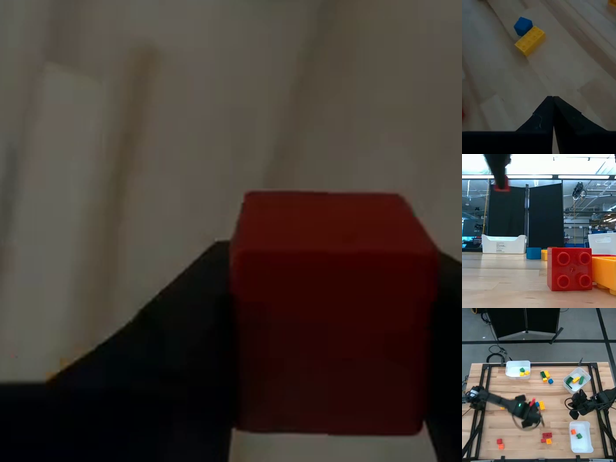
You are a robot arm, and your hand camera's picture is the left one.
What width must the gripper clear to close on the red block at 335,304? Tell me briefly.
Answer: Something like 2.8 centimeters.
